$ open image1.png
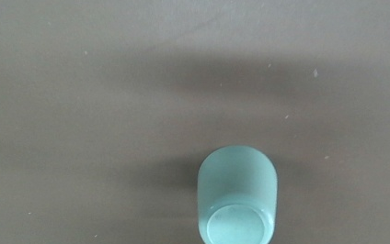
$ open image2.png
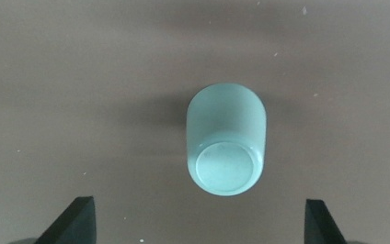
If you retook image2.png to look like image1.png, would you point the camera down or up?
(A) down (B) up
B
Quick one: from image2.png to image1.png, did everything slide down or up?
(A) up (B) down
B
